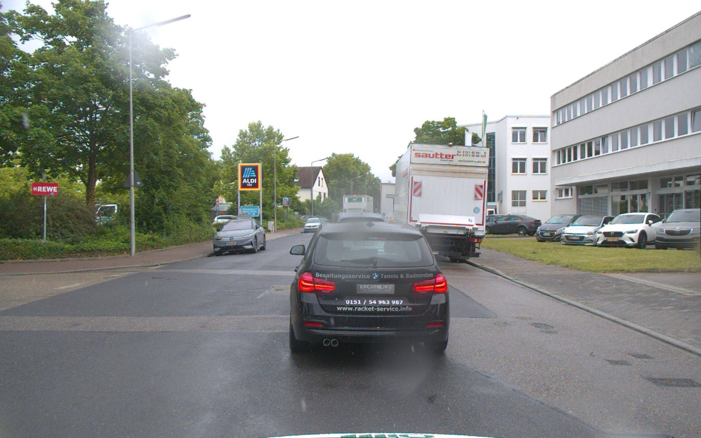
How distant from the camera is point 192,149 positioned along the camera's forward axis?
32157 millimetres

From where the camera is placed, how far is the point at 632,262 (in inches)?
650

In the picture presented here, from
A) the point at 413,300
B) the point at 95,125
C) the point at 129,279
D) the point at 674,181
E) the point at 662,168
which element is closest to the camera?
the point at 413,300

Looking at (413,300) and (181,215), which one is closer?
(413,300)

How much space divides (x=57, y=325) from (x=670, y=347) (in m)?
8.28

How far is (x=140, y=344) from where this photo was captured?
23.4ft

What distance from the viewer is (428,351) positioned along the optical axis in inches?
231

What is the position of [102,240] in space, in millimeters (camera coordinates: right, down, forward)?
(-9894, 920, 22985)

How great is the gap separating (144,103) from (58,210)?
6.19 metres

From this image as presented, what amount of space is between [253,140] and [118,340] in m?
60.3

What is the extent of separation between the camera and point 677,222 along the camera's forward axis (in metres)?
22.3

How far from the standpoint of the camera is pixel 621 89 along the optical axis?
45.6 m

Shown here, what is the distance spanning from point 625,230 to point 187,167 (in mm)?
22768

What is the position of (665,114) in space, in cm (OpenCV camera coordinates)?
(1967, -615, 3752)

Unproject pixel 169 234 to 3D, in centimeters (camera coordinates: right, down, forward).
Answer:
(-895, 86, 2823)

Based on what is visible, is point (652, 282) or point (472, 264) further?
point (472, 264)

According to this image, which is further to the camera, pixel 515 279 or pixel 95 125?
pixel 95 125

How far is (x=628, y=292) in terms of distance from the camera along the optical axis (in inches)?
487

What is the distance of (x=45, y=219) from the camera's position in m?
20.3

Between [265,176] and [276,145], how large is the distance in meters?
3.60

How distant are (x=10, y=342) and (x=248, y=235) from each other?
18.7 m

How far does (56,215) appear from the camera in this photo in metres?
21.3

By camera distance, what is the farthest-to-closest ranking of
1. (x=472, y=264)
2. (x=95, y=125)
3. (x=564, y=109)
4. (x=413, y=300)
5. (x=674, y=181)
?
(x=564, y=109) > (x=674, y=181) > (x=95, y=125) > (x=472, y=264) > (x=413, y=300)
